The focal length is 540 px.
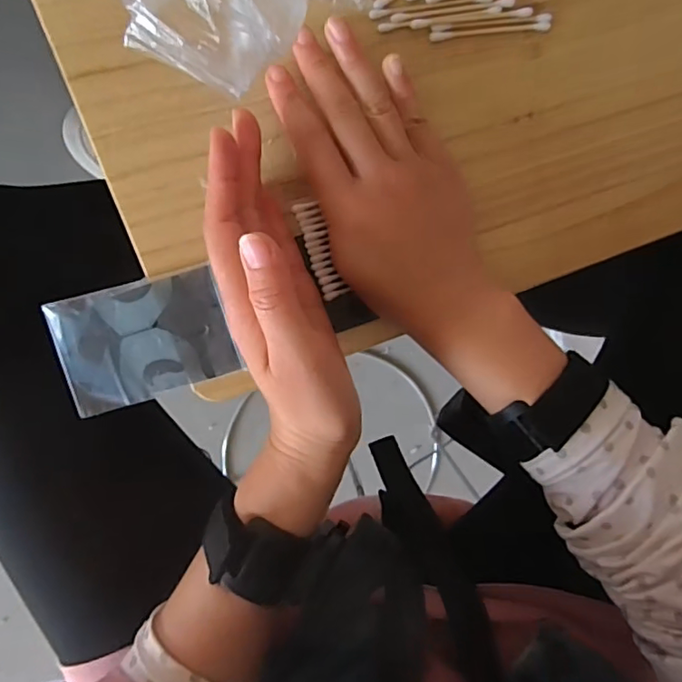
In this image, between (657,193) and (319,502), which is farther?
(657,193)

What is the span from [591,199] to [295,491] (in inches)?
9.64

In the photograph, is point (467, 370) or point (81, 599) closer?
point (467, 370)

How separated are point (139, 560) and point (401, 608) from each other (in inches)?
6.90

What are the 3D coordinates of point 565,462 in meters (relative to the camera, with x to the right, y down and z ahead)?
(0.111, 0.058, 0.267)

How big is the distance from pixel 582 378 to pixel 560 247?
94 millimetres

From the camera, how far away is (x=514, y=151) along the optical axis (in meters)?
0.31

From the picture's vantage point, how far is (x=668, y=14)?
0.31 m

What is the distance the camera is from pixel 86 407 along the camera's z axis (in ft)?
1.01

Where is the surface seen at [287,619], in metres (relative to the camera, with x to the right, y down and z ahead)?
(-0.026, 0.141, 0.291)

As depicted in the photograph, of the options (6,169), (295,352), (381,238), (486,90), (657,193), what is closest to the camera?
(295,352)

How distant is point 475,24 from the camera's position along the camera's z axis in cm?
28.6

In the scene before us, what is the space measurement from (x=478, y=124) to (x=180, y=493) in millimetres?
318

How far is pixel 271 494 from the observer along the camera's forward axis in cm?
26.4

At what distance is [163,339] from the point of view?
30.1 centimetres

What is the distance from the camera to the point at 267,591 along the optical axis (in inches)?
10.72

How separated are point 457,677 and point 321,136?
1.023ft

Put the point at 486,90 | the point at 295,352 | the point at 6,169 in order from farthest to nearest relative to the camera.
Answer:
the point at 6,169 → the point at 486,90 → the point at 295,352

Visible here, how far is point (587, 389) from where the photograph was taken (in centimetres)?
27.1

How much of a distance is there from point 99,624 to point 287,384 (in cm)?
24.0

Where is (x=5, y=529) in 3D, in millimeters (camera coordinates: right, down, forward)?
(-197, 109, 335)

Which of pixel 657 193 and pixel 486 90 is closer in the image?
pixel 486 90

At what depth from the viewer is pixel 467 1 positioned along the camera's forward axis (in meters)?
0.28
